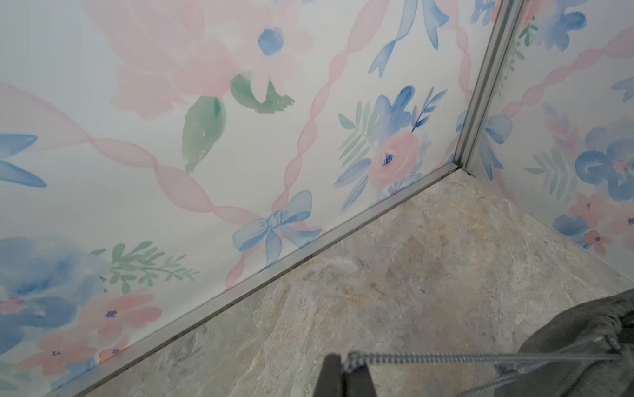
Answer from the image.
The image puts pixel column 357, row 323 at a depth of 46.9 cm.
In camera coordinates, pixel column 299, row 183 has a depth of 50.2 cm.
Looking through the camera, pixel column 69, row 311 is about 39.9 cm away.
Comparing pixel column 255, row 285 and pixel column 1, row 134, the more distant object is pixel column 255, row 285.
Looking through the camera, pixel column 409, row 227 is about 59.3 cm away.
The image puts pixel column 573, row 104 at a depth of 52.6 cm.
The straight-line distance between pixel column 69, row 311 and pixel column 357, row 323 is 36.2 cm.
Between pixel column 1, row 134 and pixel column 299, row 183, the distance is 32.3 cm.
